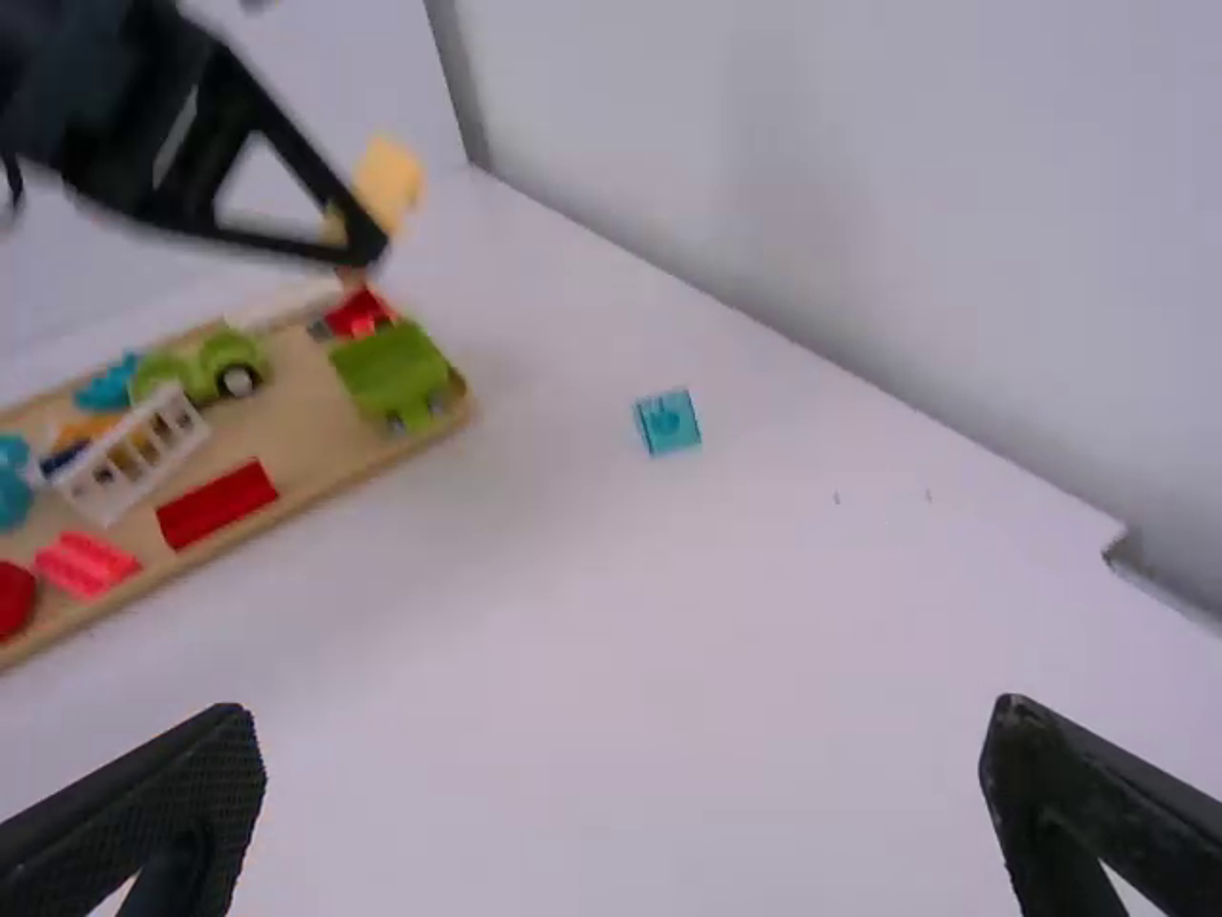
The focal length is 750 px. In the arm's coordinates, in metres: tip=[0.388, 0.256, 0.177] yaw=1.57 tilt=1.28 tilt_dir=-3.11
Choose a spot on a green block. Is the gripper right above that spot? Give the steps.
Green block: pixel (394, 373)
Where the gripper would land: below the image
Gap right in the image: about -0.166 m
Gap up in the image: about 0.351 m
Image right, in the arm's axes = (cos(yaw), sin(yaw)) = (cos(1.57), sin(1.57)) = (0.001, 1.000)
Image up, in the arm's axes = (-sin(yaw), cos(yaw)) = (-1.000, 0.001)
Move = gap right * image right + gap up * image up = -0.166 * (0.001, 1.000) + 0.351 * (-1.000, 0.001) = (-0.351, -0.166) m
New position = tip + move = (0.388, 0.256) + (-0.351, -0.166) = (0.037, 0.090) m
Length of the move = sqrt((-0.351)^2 + (-0.166)^2) = 0.388 m
Lined up (within 0.02 m)? 0.388 >= 0.02, so no
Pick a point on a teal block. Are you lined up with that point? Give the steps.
Teal block: pixel (669, 423)
Where the gripper would land: below the image
Gap right in the image: about 0.007 m
Gap up in the image: about 0.304 m
Image right, in the arm's axes = (cos(yaw), sin(yaw)) = (cos(1.57), sin(1.57)) = (0.001, 1.000)
Image up, in the arm's axes = (-sin(yaw), cos(yaw)) = (-1.000, 0.001)
Move = gap right * image right + gap up * image up = 0.007 * (0.001, 1.000) + 0.304 * (-1.000, 0.001) = (-0.304, 0.007) m
New position = tip + move = (0.388, 0.256) + (-0.304, 0.007) = (0.084, 0.263) m
Length of the move = sqrt((-0.304)^2 + 0.007^2) = 0.304 m
Lined up (within 0.02 m)? 0.304 >= 0.02, so no
